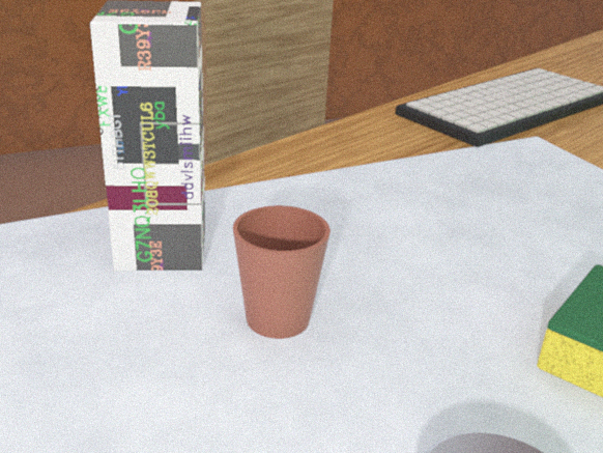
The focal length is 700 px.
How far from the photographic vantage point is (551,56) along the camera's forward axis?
1179 mm

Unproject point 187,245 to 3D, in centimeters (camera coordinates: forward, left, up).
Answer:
(54.7, 9.0, -1.5)

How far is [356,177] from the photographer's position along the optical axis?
2.388 feet

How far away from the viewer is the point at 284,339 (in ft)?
1.605

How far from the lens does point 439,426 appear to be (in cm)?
42.5

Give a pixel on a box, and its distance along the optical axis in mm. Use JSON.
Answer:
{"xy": [152, 132], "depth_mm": 499}

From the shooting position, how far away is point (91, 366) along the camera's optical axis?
45.4 centimetres

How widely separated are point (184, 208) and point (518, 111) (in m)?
0.514

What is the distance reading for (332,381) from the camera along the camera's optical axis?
45.4cm

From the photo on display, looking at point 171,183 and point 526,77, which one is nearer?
point 171,183

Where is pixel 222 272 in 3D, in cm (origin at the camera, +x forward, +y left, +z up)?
(56.0, 6.3, -3.6)

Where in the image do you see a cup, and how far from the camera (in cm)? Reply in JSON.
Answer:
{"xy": [280, 274], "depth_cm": 45.4}

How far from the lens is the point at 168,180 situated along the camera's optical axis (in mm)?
519

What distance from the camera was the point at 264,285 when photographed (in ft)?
1.517

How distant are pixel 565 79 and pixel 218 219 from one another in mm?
615

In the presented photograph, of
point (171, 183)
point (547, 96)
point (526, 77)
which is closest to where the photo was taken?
point (171, 183)

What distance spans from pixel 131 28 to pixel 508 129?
51.6 cm

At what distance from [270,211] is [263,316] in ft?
0.244

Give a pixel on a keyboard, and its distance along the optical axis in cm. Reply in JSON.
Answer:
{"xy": [505, 106], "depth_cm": 89.4}
